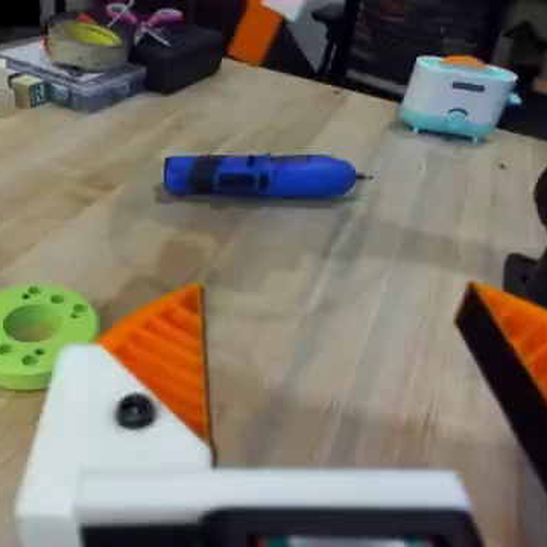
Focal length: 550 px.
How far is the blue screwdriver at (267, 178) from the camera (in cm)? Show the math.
Real size: about 4.1 cm
Edges: (267, 155), (267, 196)
Size in pixels = 196 - 155 = 41 px
Depth = focal length * real size / size in pixels = 550 * 4.1 / 41 = 55.0 cm
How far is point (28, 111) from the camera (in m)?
0.690
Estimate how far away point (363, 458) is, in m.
0.341
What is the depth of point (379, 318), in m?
0.450
